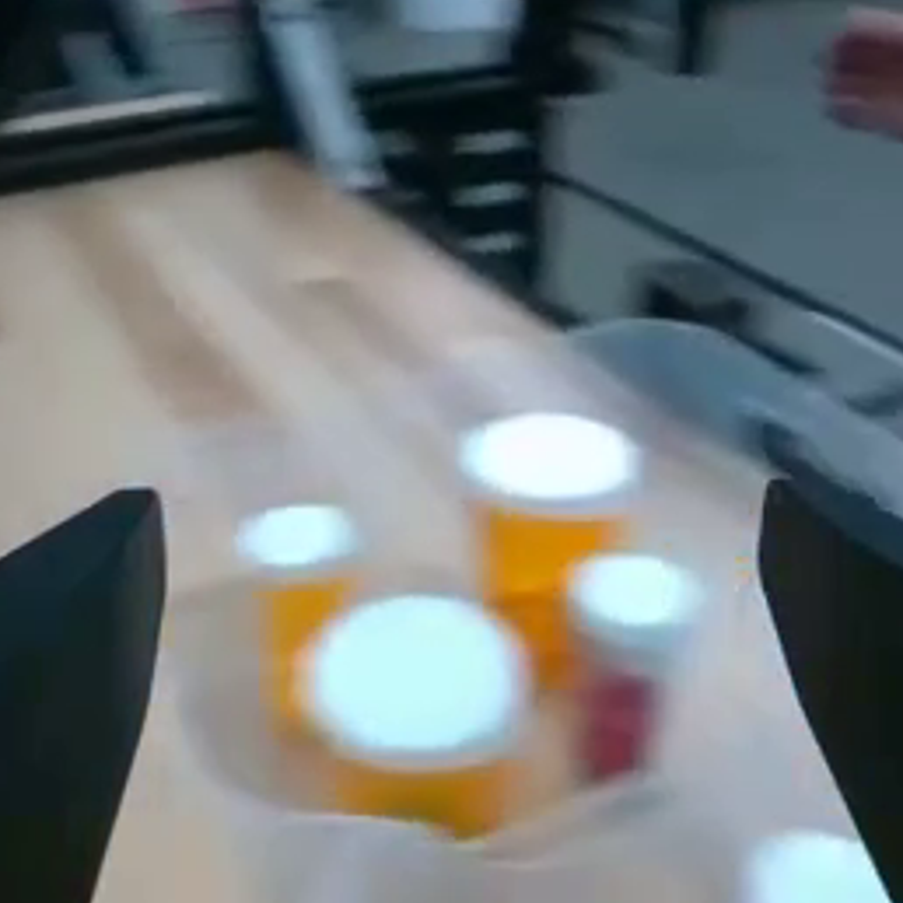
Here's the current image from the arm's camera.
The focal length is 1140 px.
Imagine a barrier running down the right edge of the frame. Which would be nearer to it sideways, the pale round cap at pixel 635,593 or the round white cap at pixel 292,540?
the pale round cap
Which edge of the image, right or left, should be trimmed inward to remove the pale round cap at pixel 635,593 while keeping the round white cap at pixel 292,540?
right
